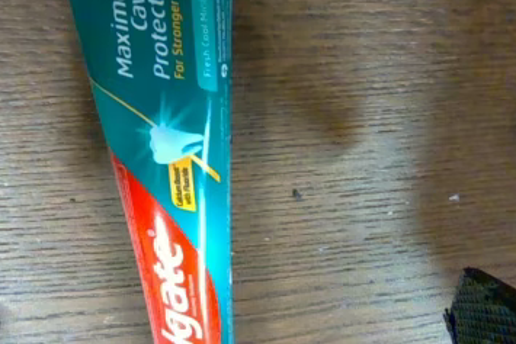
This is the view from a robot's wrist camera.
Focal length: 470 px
### Find: distance between gripper tips and the toothpaste tube at x=170, y=86. Report lengths in centimetres. Just the number.
4.4

